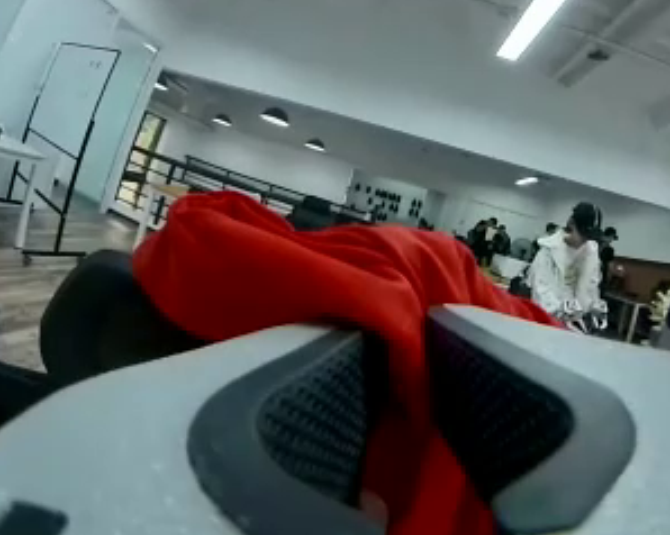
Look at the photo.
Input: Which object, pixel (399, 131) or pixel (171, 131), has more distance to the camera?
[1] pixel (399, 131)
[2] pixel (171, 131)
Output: [2] pixel (171, 131)
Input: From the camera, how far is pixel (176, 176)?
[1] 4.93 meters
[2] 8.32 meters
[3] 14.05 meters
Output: [1] 4.93 meters
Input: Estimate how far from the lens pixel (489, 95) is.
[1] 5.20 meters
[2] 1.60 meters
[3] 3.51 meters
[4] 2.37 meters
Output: [3] 3.51 meters
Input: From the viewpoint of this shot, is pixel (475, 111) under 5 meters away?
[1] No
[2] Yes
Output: [2] Yes
